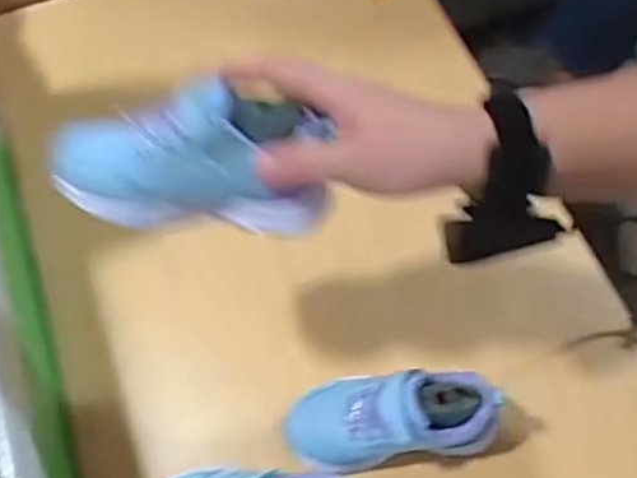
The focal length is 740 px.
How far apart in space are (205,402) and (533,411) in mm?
274

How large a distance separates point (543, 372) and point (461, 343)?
7.0 centimetres

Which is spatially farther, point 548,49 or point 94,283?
point 548,49

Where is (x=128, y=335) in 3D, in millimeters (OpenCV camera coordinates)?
(-165, 84, 650)

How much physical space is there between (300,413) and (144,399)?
0.478 ft

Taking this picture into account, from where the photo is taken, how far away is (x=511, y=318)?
2.094 feet

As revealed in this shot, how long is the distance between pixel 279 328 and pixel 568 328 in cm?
24.9

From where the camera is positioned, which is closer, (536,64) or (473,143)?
(473,143)

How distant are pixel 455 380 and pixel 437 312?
8.8 cm

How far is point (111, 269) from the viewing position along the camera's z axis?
0.653m

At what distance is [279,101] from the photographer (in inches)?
17.46

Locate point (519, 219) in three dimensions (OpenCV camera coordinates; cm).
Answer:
(12.0, -1.2, 44.1)

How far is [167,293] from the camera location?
2.148ft

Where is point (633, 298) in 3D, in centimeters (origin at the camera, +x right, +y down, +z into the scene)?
(58.6, 11.1, 136.5)

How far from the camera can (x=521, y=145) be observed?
0.421 m

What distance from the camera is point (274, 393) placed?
0.638m

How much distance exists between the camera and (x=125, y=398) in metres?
0.643

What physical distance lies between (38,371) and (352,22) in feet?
1.590

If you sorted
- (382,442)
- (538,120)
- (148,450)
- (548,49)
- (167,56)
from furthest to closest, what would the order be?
(548,49), (167,56), (148,450), (382,442), (538,120)

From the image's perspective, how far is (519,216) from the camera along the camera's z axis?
44.0 centimetres

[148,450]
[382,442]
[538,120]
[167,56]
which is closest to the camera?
[538,120]

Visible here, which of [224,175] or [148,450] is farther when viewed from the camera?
[148,450]

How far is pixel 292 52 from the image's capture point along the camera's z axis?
82.1 cm
